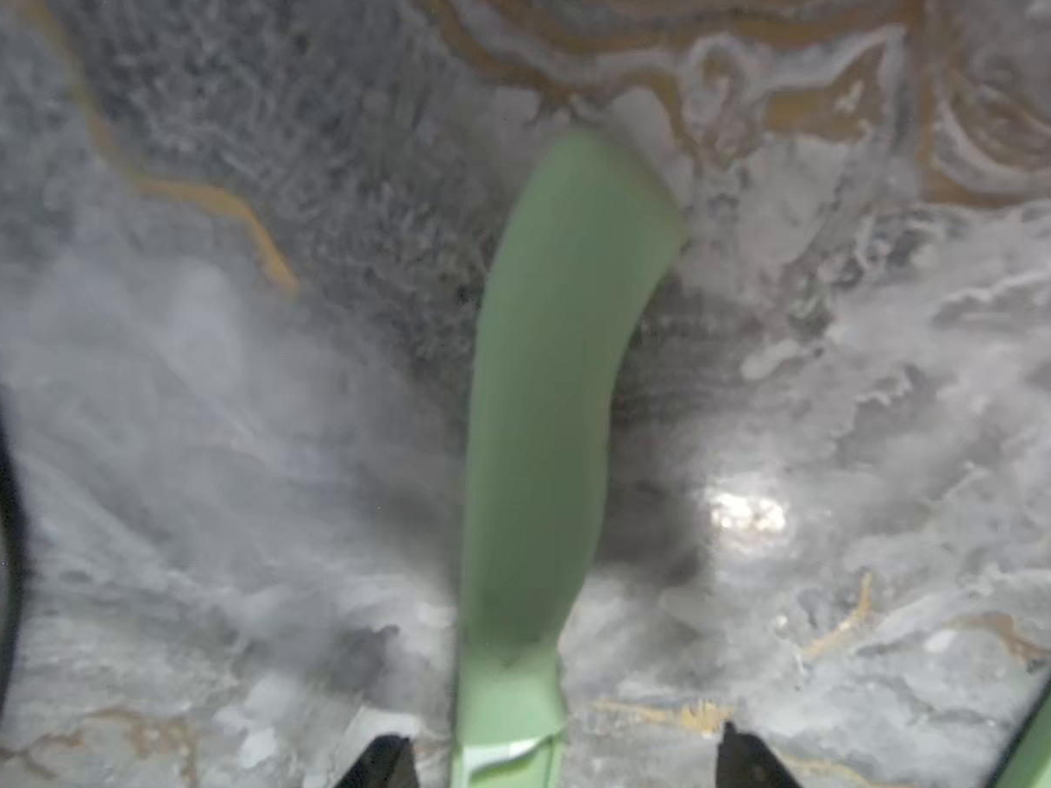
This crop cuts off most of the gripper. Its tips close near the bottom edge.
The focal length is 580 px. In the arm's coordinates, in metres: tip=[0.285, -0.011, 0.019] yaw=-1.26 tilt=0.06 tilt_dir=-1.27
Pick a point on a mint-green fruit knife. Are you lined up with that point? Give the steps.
Mint-green fruit knife: at (510, 705)
Where the gripper would land: (567, 716)
Offset right in the image ≈ -0.010 m
Offset up in the image ≈ 0.005 m
Image right, in the arm's axes = (cos(yaw), sin(yaw)) = (cos(-1.26), sin(-1.26)) = (0.306, -0.952)
Image up, in the arm's axes = (-sin(yaw), cos(yaw)) = (0.952, 0.306)
Move = offset right * image right + offset up * image up = -0.010 * (0.306, -0.952) + 0.005 * (0.952, 0.306) = (0.002, 0.011) m
Goal = tip + move = (0.285, -0.011) + (0.002, 0.011) = (0.287, 0.000) m
Distance to move = sqrt(0.002^2 + 0.011^2) = 0.011 m
Lined up (within 0.02 m)? 0.011 < 0.02, so yes
